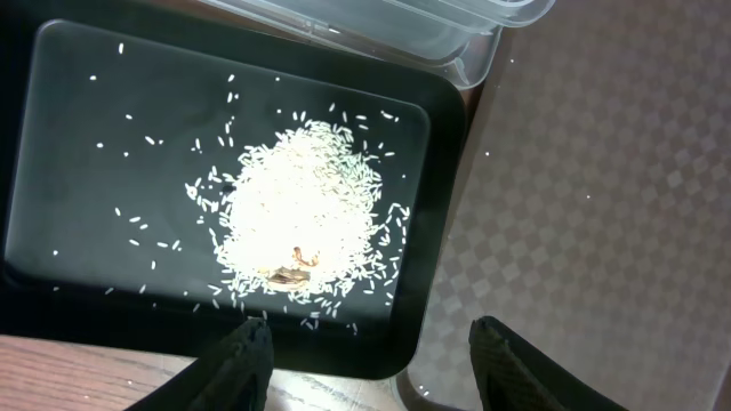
How far off is the spot at pixel (548, 113) from whoever took this picture? 26.3 centimeters
If you measured from the camera, would the spot at pixel (667, 148) or the spot at pixel (39, 128) be closer? the spot at pixel (39, 128)
Please report the distance between the lens and the spot at pixel (416, 313). 24.4 centimeters
Determine whether the spot at pixel (106, 139) is positioned at a distance of less than 40 centimeters from the camera. yes
Let me know the depth of the spot at pixel (271, 316). 25.1 centimeters
Say the depth of the spot at pixel (629, 53). 26.8 centimeters
What's the straight distance from the spot at pixel (271, 316) over to the spot at pixel (667, 148)? 31.8 centimeters
